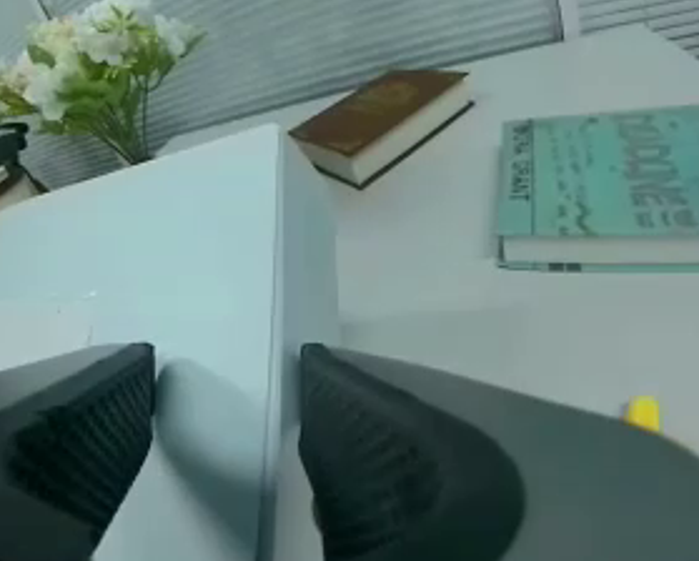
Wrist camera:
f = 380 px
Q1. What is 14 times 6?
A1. 84

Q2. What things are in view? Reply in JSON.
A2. ["gripper jaws", "white box-like object", "brown book", "teal book", "white flowers with green leaves", "yellow object", "white table", "window blinds"]

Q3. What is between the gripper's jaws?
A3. The edge of a white, box-like object

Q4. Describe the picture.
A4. Two dark gripper jaws are positioned around the edge of a white box-like object on a white table, with a brown book, a teal book, white flowers and part of a yellow object nearby.

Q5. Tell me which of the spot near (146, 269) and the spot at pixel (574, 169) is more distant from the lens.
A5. For the spot near (146, 269) versus the spot at pixel (574, 169), the deeper object is the spot at pixel (574, 169).

